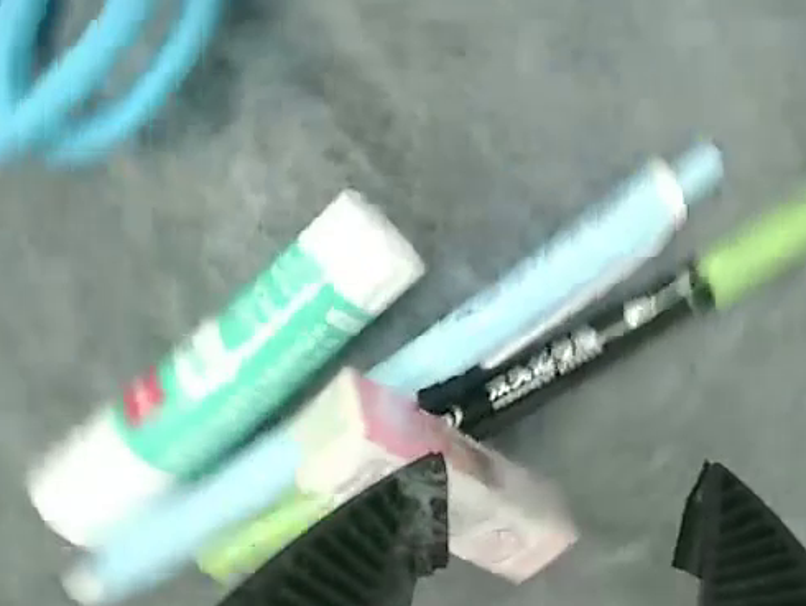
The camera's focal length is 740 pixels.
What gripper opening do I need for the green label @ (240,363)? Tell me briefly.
Best guess: 0.020 meters.

